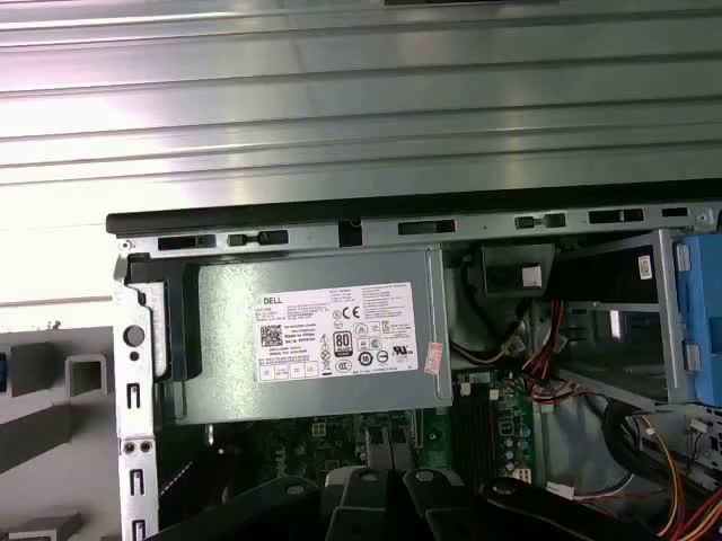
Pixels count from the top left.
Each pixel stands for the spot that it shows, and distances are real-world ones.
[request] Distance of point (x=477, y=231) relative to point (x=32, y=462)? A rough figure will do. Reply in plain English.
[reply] Roughly 15 inches.
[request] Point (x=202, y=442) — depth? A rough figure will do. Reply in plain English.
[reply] Its depth is about 12 inches.
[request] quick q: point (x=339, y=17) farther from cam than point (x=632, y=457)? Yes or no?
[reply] Yes
